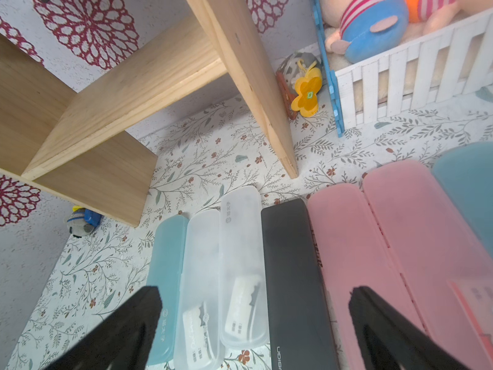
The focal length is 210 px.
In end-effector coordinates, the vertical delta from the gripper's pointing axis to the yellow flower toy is 6.5 centimeters up.
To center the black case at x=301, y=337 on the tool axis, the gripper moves 5.0 centimeters right and 15.4 centimeters down.
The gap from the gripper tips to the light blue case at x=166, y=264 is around 33.9 centimeters.
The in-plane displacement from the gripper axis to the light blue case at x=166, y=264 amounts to 16.5 centimeters left and 20.7 centimeters down.
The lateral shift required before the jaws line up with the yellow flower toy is 9.2 centimeters right.
